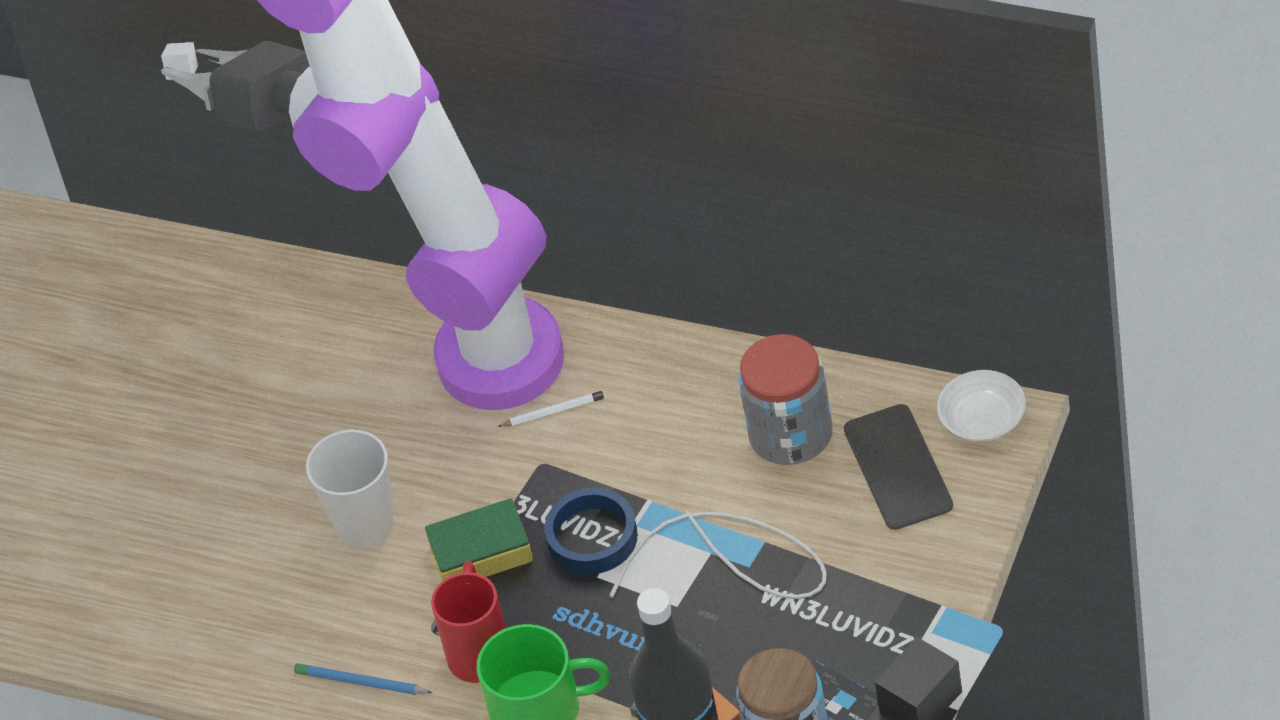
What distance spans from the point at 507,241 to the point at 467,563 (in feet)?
1.128

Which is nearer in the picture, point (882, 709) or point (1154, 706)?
point (882, 709)

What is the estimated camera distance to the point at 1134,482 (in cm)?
587.2

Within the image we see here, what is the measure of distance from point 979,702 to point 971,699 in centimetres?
1.0

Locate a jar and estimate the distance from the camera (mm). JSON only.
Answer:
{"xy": [785, 399], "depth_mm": 4758}

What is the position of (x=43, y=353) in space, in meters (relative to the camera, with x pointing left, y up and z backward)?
(0.646, 0.007, -5.072)

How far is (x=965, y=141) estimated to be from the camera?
4795 millimetres

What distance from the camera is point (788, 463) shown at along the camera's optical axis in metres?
4.834

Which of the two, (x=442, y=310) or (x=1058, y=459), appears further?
(x=1058, y=459)

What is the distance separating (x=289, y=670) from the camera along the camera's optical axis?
187.38 inches

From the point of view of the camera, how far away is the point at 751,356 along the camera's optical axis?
4.788m

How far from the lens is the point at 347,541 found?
4.840 m

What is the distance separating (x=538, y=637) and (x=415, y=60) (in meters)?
0.588

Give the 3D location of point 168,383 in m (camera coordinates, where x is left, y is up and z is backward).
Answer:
(0.506, -0.025, -5.022)

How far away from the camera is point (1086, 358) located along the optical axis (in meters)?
5.008

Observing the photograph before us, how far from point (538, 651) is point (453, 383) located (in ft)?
1.228

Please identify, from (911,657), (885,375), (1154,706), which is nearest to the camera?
(911,657)

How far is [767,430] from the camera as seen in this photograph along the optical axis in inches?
188.91
